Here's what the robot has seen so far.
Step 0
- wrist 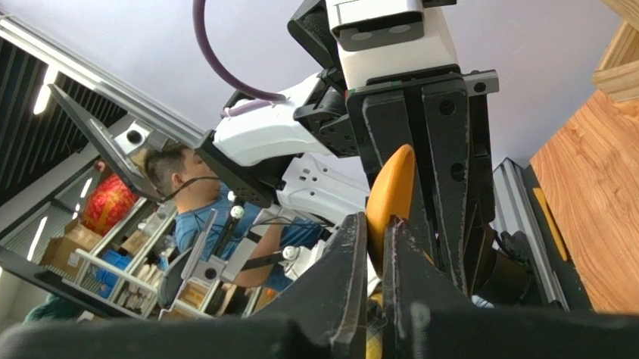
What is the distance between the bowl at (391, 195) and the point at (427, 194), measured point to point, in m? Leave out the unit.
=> 0.109
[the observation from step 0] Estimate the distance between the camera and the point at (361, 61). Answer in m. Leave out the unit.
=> 0.249
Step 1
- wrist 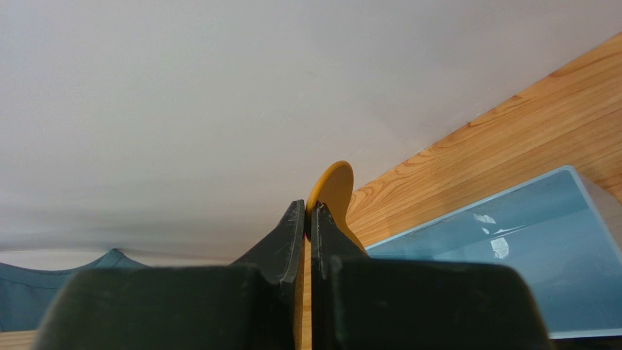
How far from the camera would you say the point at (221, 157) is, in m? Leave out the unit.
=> 0.292
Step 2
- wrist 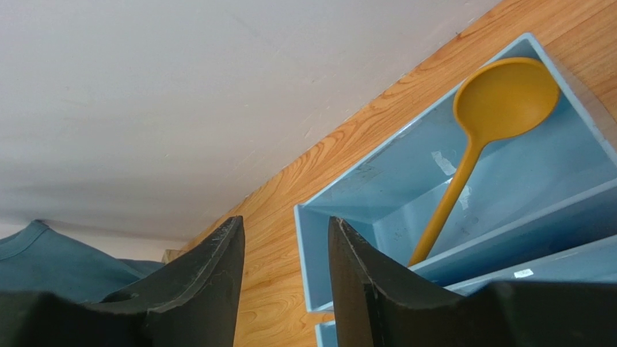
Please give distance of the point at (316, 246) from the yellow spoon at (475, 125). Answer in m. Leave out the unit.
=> 0.122
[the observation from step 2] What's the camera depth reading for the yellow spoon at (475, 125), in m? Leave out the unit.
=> 0.182
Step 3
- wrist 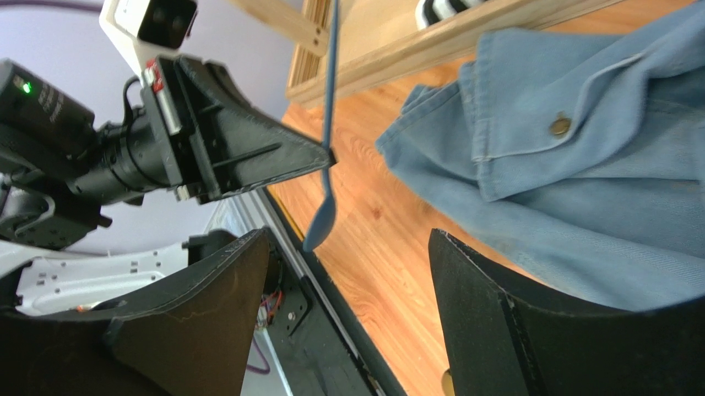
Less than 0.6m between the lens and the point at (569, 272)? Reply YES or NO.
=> YES.
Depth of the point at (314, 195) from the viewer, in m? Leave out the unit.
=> 0.576
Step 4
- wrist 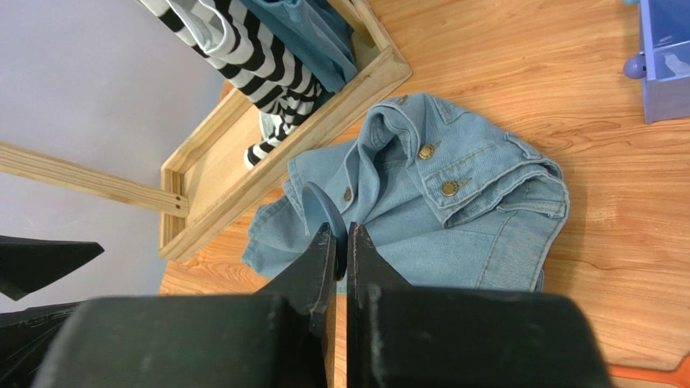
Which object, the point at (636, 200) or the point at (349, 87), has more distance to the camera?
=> point at (349, 87)
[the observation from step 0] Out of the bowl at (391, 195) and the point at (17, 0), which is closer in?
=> bowl at (391, 195)
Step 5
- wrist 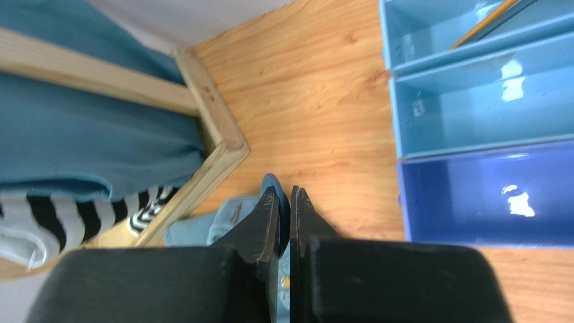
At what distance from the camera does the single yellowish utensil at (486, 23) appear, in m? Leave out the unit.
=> 0.249
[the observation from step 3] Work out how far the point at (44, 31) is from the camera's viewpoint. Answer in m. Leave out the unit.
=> 0.524
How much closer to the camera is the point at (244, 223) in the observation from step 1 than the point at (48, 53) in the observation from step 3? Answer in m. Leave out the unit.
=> 0.084
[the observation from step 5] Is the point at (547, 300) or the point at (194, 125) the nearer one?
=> point at (547, 300)
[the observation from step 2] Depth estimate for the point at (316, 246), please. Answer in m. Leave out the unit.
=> 0.248
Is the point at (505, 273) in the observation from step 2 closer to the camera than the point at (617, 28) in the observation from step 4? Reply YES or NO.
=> YES.
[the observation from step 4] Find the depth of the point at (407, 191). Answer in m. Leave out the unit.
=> 0.398
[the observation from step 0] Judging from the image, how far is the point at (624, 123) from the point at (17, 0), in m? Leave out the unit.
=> 0.997
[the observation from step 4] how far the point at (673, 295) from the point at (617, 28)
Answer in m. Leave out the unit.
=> 0.248
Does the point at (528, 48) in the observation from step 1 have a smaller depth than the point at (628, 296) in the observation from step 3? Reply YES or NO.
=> YES.
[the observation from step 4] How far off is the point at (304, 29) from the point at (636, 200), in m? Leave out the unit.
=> 0.331
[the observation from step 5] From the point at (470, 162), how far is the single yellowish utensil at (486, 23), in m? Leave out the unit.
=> 0.128
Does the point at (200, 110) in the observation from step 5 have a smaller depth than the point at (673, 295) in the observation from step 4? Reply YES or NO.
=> NO.
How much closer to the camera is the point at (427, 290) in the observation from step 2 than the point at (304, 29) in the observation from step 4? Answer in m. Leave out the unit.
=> 0.264
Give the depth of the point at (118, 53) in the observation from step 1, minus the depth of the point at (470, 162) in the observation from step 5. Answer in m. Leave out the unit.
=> -0.105
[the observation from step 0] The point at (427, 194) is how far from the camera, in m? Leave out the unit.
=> 0.244
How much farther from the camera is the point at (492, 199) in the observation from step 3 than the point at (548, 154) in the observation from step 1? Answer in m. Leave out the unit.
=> 0.093
